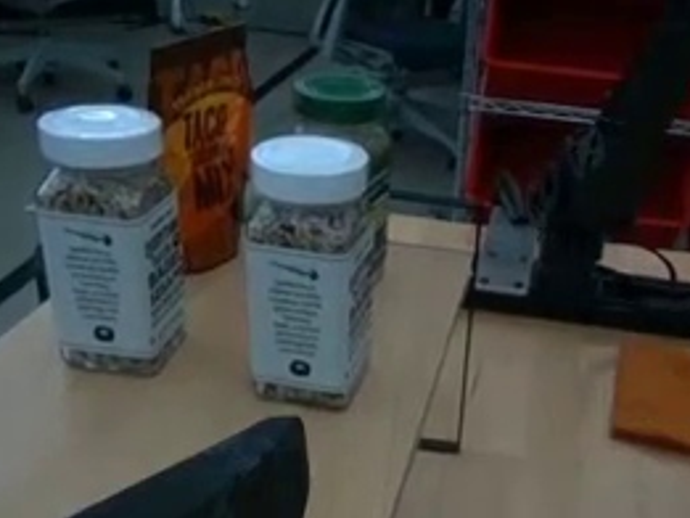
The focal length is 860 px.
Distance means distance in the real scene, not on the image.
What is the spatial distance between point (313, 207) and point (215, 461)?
244 millimetres

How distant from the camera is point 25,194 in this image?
2.903 meters

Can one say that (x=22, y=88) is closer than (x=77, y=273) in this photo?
No

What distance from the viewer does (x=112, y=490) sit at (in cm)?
32.8

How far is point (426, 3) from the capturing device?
3.372 metres

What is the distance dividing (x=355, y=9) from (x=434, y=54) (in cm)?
34.4

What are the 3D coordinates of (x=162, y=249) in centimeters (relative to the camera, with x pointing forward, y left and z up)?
(38.1, 7.3, 0.3)

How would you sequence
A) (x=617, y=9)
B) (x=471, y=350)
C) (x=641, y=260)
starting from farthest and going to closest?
(x=617, y=9) → (x=641, y=260) → (x=471, y=350)

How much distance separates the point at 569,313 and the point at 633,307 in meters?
0.055

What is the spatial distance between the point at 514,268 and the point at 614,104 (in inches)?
7.86

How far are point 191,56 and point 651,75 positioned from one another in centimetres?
31.3

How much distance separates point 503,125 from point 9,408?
1.766 meters

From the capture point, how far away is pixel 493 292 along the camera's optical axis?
0.732 m

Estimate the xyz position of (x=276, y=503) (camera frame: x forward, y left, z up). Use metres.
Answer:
(0.098, 0.007, -0.027)

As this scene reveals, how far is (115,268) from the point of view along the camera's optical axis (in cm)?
36.8

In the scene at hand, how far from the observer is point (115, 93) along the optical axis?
3.765m

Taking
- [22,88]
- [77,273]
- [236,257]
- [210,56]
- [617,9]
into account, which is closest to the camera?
[77,273]

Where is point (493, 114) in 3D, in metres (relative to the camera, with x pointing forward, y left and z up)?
(2.014, -0.350, 0.340)

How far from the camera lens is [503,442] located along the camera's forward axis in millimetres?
570

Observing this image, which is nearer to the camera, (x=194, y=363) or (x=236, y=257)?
(x=194, y=363)

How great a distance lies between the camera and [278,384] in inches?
14.58

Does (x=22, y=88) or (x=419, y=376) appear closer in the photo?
(x=419, y=376)

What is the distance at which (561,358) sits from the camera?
663mm
